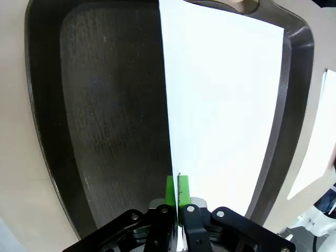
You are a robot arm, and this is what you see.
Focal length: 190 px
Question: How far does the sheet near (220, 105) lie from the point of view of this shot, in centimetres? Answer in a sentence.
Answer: The sheet near (220, 105) lies at roughly 17.6 cm from the camera.

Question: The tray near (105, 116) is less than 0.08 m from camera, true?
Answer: Nope.

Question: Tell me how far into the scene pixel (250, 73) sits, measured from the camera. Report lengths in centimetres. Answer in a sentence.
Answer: Measured from the camera, pixel (250, 73) is 17.5 cm away.

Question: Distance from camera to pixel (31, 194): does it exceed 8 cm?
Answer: Yep.

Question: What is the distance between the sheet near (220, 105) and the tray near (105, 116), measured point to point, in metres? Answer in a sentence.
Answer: The straight-line distance between the sheet near (220, 105) and the tray near (105, 116) is 0.106 m.

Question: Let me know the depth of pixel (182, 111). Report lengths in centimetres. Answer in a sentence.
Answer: Along the camera's viewing axis, pixel (182, 111) is 16.7 cm out.

